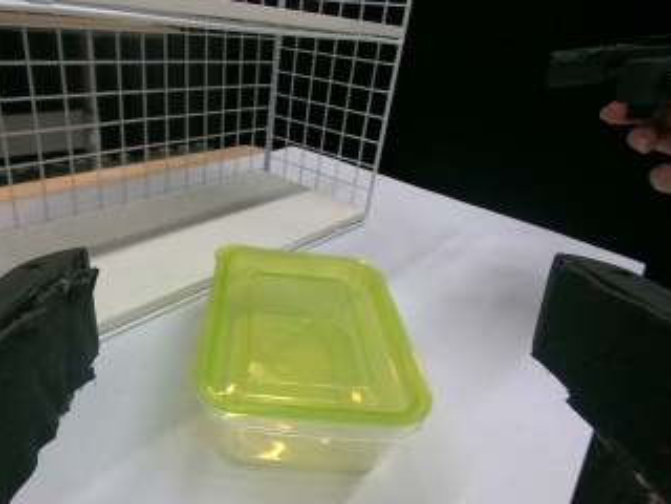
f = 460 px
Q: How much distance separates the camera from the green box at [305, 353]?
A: The green box at [305, 353] sits about 29.7 cm away.
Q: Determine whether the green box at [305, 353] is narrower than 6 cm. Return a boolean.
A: False
